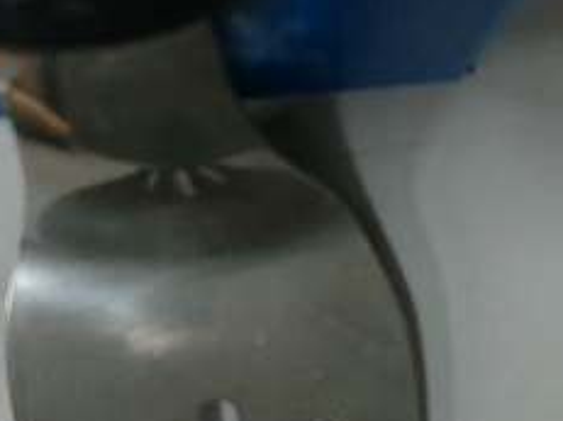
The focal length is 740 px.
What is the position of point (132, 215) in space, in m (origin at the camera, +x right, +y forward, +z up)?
(-0.015, 0.074, 0.000)

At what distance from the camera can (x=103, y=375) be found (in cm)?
7.9

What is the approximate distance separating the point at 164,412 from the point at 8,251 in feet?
0.078

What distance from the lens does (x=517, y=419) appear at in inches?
3.25

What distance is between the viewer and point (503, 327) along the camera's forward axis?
3.14 inches

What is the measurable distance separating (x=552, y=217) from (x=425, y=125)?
0.054ft

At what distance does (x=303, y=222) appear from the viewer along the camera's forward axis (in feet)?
0.243

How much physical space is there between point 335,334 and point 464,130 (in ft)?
0.081

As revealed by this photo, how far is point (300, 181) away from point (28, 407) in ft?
0.128

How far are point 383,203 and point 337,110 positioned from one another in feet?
0.035

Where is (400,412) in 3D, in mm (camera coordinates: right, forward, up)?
(13, 79, -22)

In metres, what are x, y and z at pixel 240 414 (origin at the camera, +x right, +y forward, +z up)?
(-0.005, 0.080, -0.022)

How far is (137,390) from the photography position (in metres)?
0.080

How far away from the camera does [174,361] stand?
78 mm

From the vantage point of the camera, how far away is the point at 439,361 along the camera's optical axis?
0.266 feet

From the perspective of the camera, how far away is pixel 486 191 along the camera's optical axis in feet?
0.249

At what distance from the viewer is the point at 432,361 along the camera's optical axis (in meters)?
0.081
